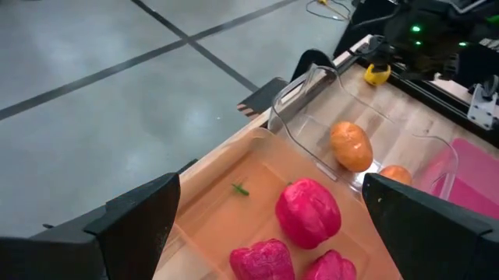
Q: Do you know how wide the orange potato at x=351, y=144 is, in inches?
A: 2.3 inches
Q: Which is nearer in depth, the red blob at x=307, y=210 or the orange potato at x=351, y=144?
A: the red blob
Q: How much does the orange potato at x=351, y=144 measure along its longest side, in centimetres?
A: 8.9 centimetres
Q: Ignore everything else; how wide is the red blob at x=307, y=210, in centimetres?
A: 7.8 centimetres
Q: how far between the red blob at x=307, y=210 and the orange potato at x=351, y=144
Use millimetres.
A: 160 millimetres
